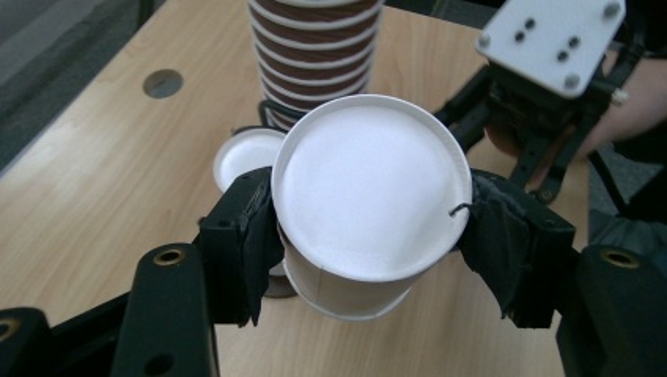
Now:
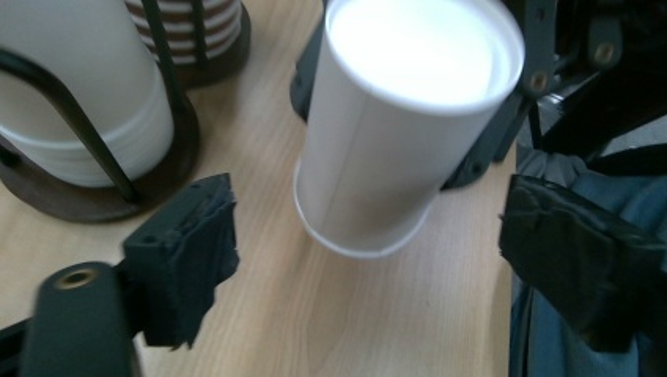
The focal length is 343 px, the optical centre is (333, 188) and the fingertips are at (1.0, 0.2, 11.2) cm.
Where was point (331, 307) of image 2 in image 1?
[431, 368]
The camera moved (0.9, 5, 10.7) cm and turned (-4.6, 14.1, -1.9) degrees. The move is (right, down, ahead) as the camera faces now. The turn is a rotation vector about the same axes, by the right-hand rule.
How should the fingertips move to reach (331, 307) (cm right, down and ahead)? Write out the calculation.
Match in image 1: (431, 368)
Lens distortion: small, but the shift is too small to rely on once the turn is undone
Depth by eye ≈ 20.8 cm
Right of the camera = (x - centre x) × depth / focal length = (331 - 333) × 20.8 / 343 = -0.1 cm
Down from the camera = (y - centre y) × depth / focal length = (307 - 188) × 20.8 / 343 = 7.2 cm
Offset = (right, down, depth) - fingertips = (-0.1, 7.2, 20.8) - (1.0, 0.2, 11.2) = (-1.1, 7.0, 9.6) cm
Between the fingers? no
